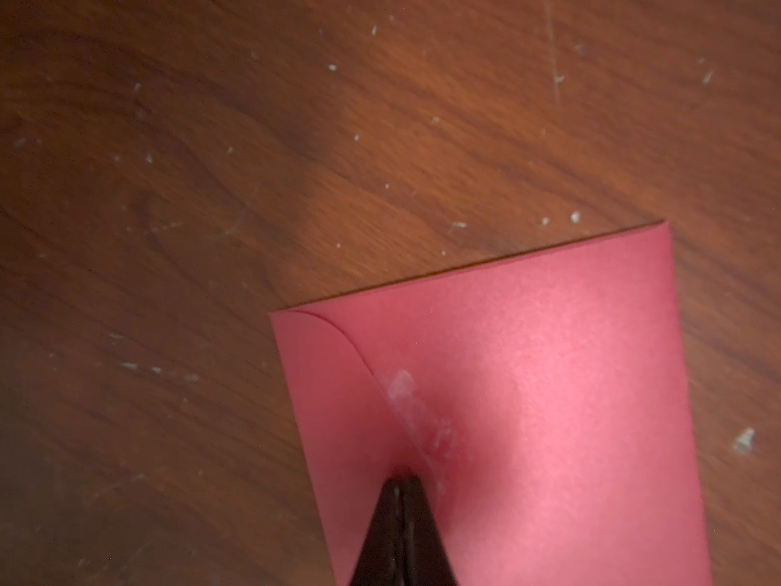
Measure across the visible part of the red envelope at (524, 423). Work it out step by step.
Real size ≈ 10.8 cm
Edge pixels: (304, 450), (688, 404)
Apparent size = √((688 - 304)² + (450 - 404)²) = 387 px
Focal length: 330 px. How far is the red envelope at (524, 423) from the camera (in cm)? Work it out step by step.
Depth = focal length × real size / apparent size = 330 × 10.8 / 387 = 9.2 cm
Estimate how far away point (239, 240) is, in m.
0.091
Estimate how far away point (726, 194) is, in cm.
8.5
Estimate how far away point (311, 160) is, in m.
0.088
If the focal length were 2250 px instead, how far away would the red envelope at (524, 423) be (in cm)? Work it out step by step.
Depth = focal length × real size / apparent size = 2250 × 10.8 / 387 = 62.8 cm
